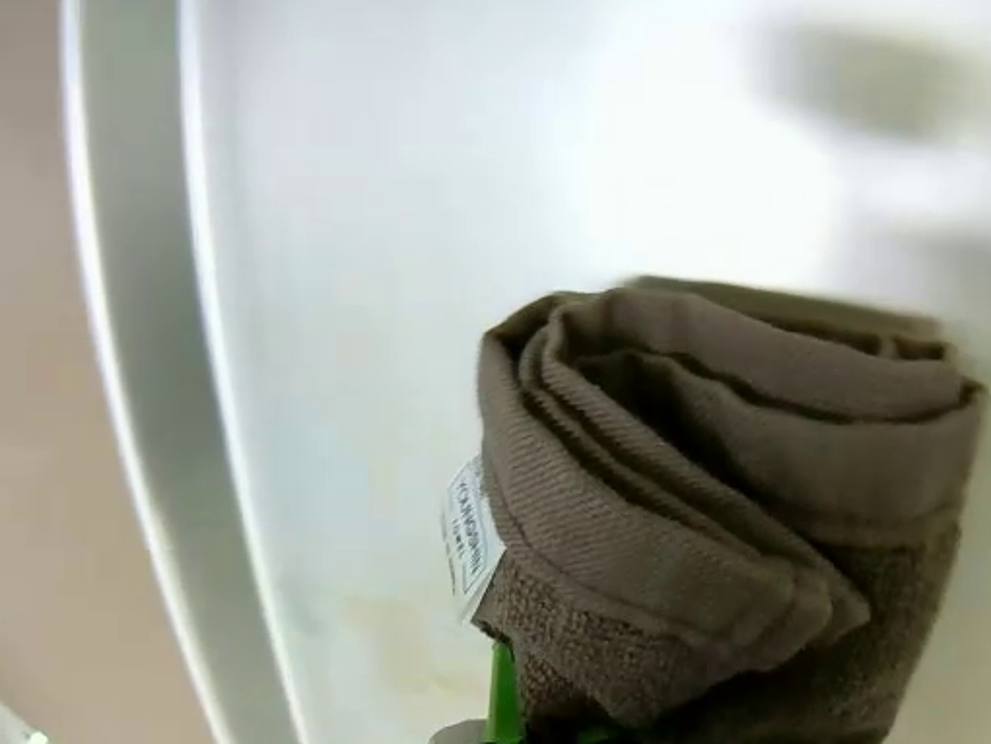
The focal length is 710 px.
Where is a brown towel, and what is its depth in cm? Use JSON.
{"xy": [723, 486], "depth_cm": 10.7}
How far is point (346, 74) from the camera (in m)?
0.124
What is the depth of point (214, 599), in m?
0.189
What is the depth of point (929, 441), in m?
0.104
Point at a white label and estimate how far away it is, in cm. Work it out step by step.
Pixel: (473, 544)
Endpoints: (460, 470), (483, 594)
Size in pixels = √((483 − 460)² + (594 − 470)²) = 126 px
Real size ≈ 2.3 cm
Distance = focal length × real size ÷ size in pixels = 710 × 2.3 ÷ 126 = 13.0 cm
